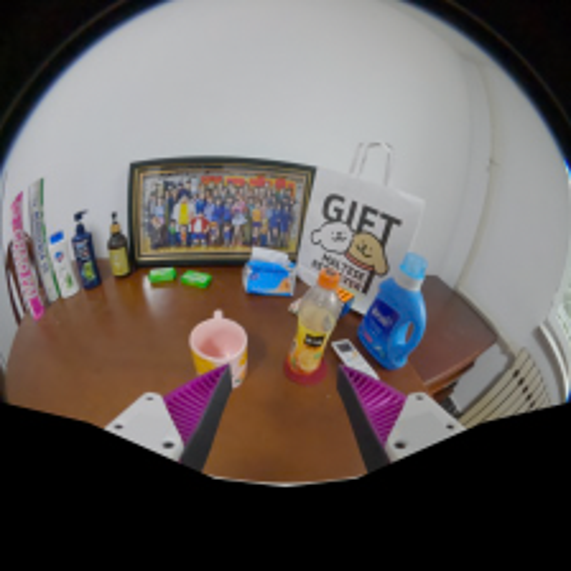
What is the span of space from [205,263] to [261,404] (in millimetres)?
502

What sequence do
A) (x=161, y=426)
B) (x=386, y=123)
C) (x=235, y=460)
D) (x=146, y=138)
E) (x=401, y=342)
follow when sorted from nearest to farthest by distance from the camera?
(x=161, y=426) < (x=235, y=460) < (x=401, y=342) < (x=146, y=138) < (x=386, y=123)

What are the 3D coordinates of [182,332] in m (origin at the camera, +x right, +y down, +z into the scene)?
(-0.232, 0.107, 0.448)

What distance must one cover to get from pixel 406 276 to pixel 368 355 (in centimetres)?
21.2

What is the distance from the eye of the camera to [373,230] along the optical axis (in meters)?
0.508

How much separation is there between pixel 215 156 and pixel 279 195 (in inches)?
9.61

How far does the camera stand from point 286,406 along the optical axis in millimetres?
346

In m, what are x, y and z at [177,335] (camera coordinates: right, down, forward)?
(-0.241, 0.112, 0.439)

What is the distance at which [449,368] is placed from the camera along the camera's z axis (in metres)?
0.534

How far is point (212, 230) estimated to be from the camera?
2.198 feet

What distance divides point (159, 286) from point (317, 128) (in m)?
0.733

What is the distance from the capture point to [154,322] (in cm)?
45.4

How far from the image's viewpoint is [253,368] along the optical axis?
0.409 meters

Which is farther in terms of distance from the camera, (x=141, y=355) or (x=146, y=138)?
(x=146, y=138)

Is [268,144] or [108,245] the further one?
[268,144]

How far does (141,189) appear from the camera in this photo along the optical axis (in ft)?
1.773

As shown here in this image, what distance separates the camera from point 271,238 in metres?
0.742

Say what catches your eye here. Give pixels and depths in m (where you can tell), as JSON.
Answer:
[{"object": "white bag", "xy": [360, 235], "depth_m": 0.537}, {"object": "round wooden table", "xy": [103, 370]}]
